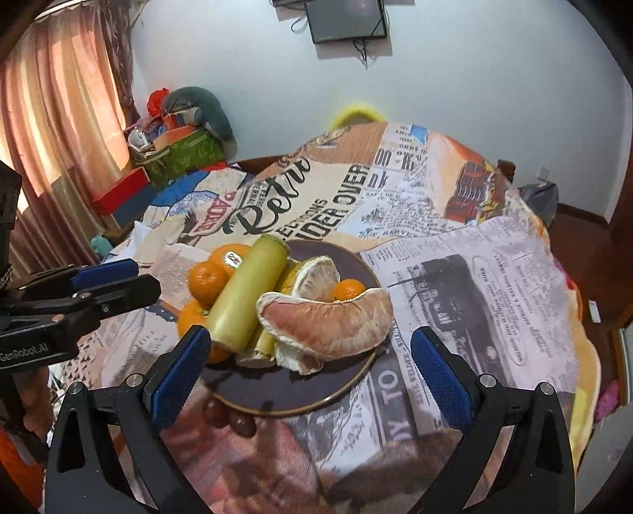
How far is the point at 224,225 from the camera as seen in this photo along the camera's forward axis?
370mm

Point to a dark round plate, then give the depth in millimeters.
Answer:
[277, 392], 177 millimeters

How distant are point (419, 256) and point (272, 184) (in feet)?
1.050

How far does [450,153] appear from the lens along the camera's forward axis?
0.454 meters

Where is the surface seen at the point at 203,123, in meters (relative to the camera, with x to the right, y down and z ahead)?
(-0.714, -0.943, 1.353)

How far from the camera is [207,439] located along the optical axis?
148 millimetres

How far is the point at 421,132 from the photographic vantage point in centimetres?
51.2

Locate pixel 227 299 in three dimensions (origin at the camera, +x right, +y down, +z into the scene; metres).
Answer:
(-0.060, 0.027, 0.173)

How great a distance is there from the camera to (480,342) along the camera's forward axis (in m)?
0.173

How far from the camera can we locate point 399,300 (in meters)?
0.219

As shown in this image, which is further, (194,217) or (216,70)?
(216,70)

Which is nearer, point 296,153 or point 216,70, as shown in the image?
point 296,153

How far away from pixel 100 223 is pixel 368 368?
1.904 meters

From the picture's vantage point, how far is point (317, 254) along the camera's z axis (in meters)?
0.266

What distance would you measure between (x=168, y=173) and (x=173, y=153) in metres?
0.168

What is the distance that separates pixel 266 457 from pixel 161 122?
193.3cm

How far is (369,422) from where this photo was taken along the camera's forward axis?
0.147m

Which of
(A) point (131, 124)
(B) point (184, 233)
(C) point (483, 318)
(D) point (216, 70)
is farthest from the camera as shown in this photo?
(A) point (131, 124)
